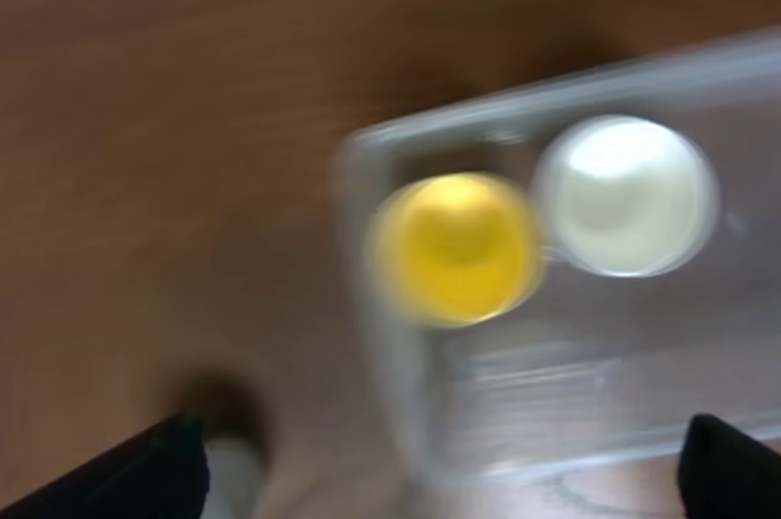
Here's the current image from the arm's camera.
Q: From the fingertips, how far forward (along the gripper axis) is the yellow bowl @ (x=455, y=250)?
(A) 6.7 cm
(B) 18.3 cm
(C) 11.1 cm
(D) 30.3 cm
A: B
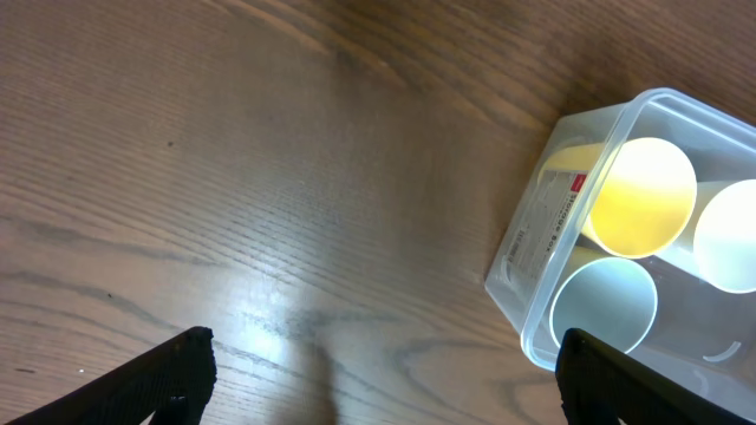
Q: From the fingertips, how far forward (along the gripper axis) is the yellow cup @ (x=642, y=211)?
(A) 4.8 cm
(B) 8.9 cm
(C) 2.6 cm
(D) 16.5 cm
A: D
